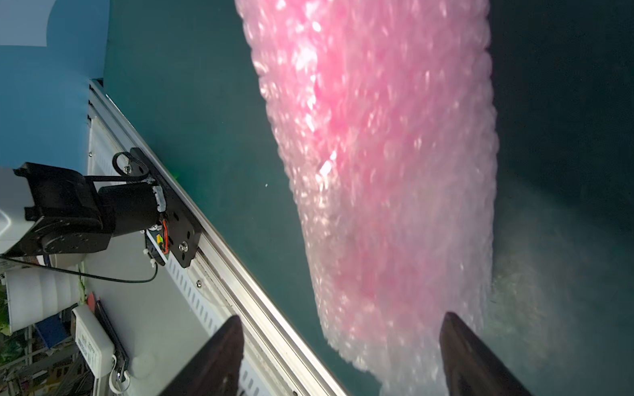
Of the two, the spot at (267, 34) and the spot at (600, 87), the one nearest the camera is the spot at (267, 34).
The camera is separated from the spot at (108, 154) by 0.539 meters.
Along the camera's viewing axis, the spot at (532, 7) is 0.132 meters out.
Looking through the camera, the spot at (58, 56) is about 0.497 meters away.
The spot at (536, 120) has a depth from the camera of 0.138 meters.
